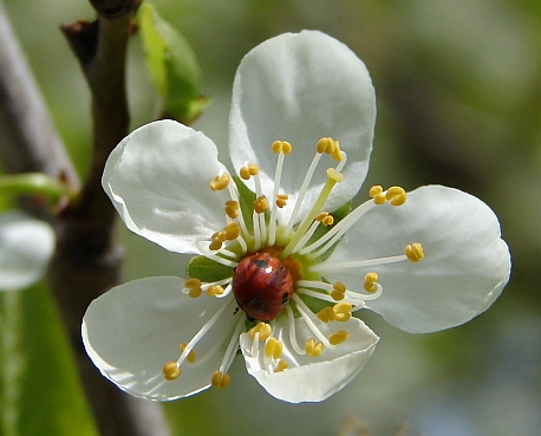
distance from camera to point (442, 202) in cm? Answer: Approx. 8.2cm.
distance from camera to the ladybug shell in cm? Answer: Approx. 8.4cm.
distance from camera to the white flower at (281, 238) in cm? Answer: Approx. 9.0cm.
distance from camera to point (14, 104) in cm? Answer: Approx. 9.9cm.
distance from camera to the white petal at (302, 111) in cm? Answer: Approx. 8.4cm.
distance from camera to the small green leaf at (171, 66) in cm? Answer: Approx. 8.8cm.
does point (360, 233) sit further than 4.2cm away from the lens Answer: Yes.
At what distance from the camera does point (176, 292) appear in cm? Answer: Approx. 8.2cm.
